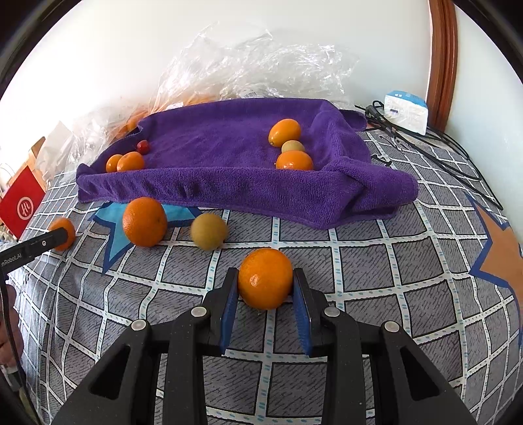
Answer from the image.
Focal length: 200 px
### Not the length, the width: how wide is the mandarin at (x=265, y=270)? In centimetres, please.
2.9 centimetres

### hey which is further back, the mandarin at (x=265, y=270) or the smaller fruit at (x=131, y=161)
the smaller fruit

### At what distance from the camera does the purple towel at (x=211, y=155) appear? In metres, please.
0.225 metres

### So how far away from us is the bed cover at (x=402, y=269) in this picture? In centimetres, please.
11.4 centimetres

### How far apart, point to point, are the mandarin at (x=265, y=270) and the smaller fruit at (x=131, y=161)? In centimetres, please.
22.1 centimetres

